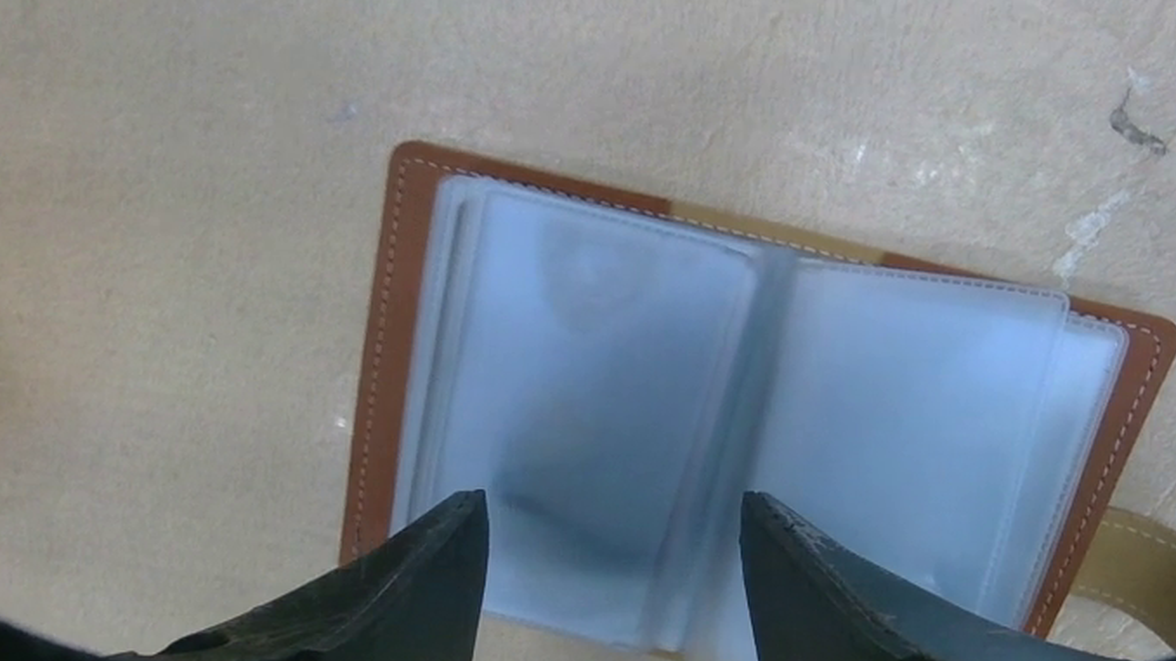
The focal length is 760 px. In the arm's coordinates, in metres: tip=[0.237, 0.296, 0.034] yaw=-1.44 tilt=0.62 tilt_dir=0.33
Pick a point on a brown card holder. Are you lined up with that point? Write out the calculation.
Brown card holder: pixel (422, 165)
Spot straight below the gripper: (623, 491)
Offset right in the image ~ -0.042 m
Offset up in the image ~ 0.069 m
Image right, in the arm's axes = (cos(yaw), sin(yaw)) = (cos(-1.44), sin(-1.44)) = (0.130, -0.991)
Image up, in the arm's axes = (-sin(yaw), cos(yaw)) = (0.991, 0.130)
Move = offset right * image right + offset up * image up = -0.042 * (0.130, -0.991) + 0.069 * (0.991, 0.130) = (0.063, 0.051) m
Goal = tip + move = (0.237, 0.296) + (0.063, 0.051) = (0.300, 0.347) m
Distance to move = sqrt(0.063**2 + 0.051**2) = 0.081 m
Lined up (within 0.02 m)? 0.081 >= 0.02, so no
